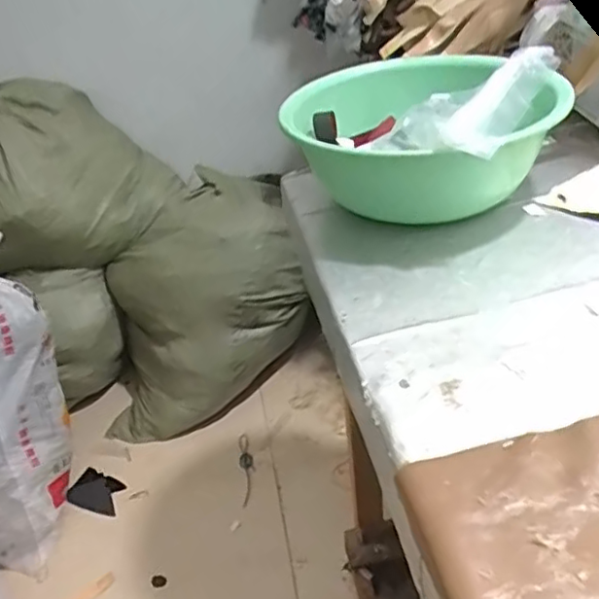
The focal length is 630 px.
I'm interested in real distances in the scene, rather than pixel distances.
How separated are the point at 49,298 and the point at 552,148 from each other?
43.42 inches

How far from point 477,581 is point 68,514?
114.5 centimetres

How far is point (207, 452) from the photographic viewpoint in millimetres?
1414

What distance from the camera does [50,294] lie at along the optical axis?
4.696 feet

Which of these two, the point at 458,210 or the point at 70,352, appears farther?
the point at 70,352

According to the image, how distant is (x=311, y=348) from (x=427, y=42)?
33.00 inches

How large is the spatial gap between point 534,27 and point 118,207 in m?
0.956

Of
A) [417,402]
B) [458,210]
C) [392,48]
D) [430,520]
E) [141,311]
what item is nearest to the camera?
[430,520]

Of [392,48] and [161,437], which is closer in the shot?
[392,48]

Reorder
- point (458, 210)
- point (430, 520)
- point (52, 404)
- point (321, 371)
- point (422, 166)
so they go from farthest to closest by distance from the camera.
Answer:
1. point (321, 371)
2. point (52, 404)
3. point (458, 210)
4. point (422, 166)
5. point (430, 520)

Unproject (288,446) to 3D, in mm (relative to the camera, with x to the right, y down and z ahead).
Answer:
(-25, 333, 1420)

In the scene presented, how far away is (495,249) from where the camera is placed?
663 millimetres

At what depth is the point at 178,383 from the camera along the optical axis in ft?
4.735

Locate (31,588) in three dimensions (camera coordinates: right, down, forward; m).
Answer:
(-0.517, 0.558, 1.213)

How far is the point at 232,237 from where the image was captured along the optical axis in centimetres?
134.7

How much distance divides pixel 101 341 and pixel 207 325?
27.8 cm

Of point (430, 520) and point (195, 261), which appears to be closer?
point (430, 520)

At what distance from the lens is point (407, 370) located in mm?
524

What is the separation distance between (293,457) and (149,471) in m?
0.320

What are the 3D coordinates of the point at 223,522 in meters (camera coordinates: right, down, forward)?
(-0.155, 0.452, 1.274)

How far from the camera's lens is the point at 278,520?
1265 mm

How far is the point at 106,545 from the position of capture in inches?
49.54

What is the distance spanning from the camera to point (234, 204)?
1486 millimetres
